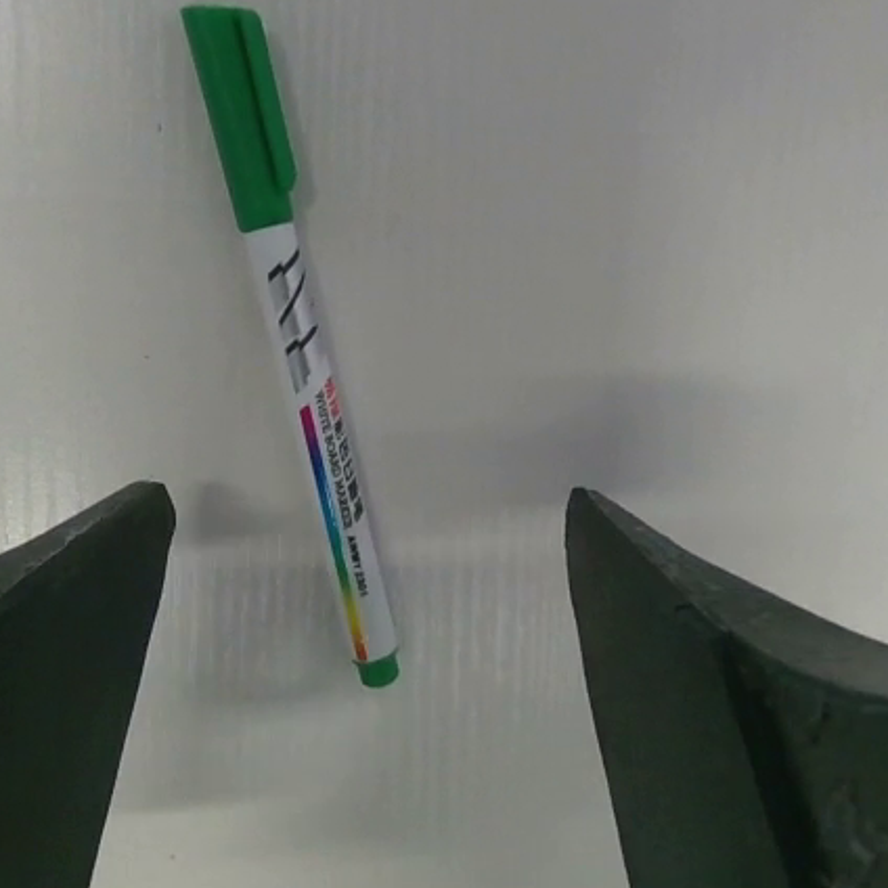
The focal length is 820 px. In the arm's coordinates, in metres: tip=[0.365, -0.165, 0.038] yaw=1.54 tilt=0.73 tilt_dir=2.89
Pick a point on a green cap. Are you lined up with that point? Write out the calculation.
Green cap: pixel (227, 38)
Where the gripper would land if it went straight down: (384, 473)
Offset right in the image ≈ -0.030 m
Offset up in the image ≈ 0.084 m
Image right, in the arm's axes = (cos(yaw), sin(yaw)) = (cos(1.54), sin(1.54)) = (0.031, 1.000)
Image up, in the arm's axes = (-sin(yaw), cos(yaw)) = (-1.000, 0.031)
Move = offset right * image right + offset up * image up = -0.030 * (0.031, 1.000) + 0.084 * (-1.000, 0.031) = (-0.085, -0.027) m
New position = tip + move = (0.365, -0.165) + (-0.085, -0.027) = (0.280, -0.192) m
Length of the move = sqrt((-0.085)^2 + (-0.027)^2) = 0.089 m
Lined up (within 0.02 m)? 0.089 >= 0.02, so no
